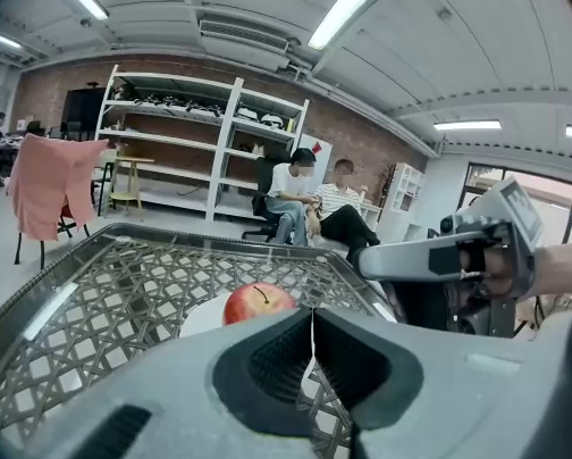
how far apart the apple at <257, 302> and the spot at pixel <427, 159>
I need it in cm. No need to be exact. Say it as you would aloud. five hundred eighty-eight centimetres
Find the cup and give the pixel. cup not visible
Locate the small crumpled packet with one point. not in view
